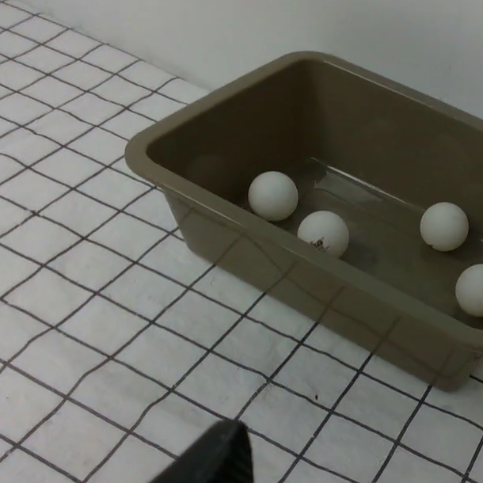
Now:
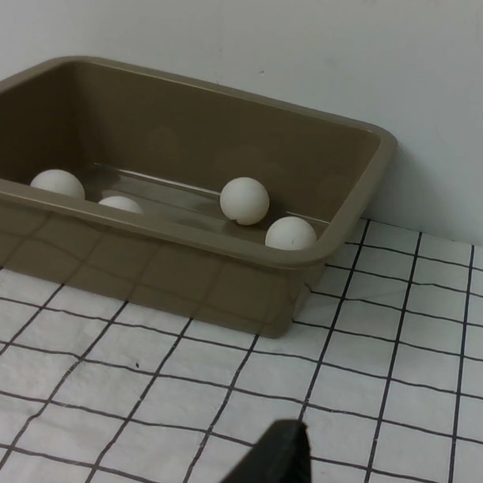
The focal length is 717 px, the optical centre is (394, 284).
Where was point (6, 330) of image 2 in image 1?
[209, 335]
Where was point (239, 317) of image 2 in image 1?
[417, 362]
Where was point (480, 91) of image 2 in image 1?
out of view
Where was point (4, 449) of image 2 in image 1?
hidden
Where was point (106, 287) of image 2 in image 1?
[302, 304]
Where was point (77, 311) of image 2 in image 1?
[273, 325]
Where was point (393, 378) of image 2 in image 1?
out of view
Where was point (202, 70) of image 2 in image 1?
[427, 85]
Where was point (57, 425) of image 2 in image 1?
hidden
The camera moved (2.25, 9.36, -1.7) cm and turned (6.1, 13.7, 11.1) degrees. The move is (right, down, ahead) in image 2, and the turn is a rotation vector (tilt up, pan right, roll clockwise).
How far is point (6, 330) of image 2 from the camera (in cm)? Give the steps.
Match in image 1: (209, 335)
Lens distortion: small
Corrected for the turn = (209, 335) rotated by (-6.1, -13.7, -11.1) degrees = (29, 478)
Parallax in y = 478 − 330 = 148 px
Pixels from centre = 478 − 284 = 194 px
Depth = (focal length × move down − pixels from centre × move ahead) ÷ parallax = (717 × 9.36 − 194 × (-1.7)) ÷ 148 = (6711.12 − (-329.8)) ÷ 148 = 7040.92 ÷ 148 = 47.6 cm
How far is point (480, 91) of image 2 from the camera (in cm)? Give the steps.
Match in image 1: out of view, so can't triangulate
Estimated depth ≈ 57.7 cm
